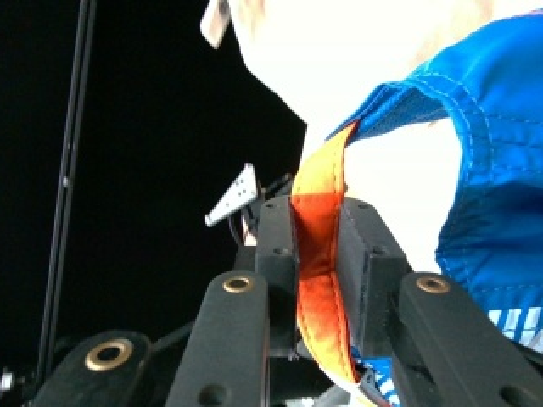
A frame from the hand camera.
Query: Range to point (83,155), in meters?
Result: 1.105
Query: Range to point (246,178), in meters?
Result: 0.463
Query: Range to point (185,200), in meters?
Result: 1.268
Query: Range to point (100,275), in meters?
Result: 1.207
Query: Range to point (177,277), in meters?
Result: 1.322
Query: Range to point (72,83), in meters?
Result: 1.045
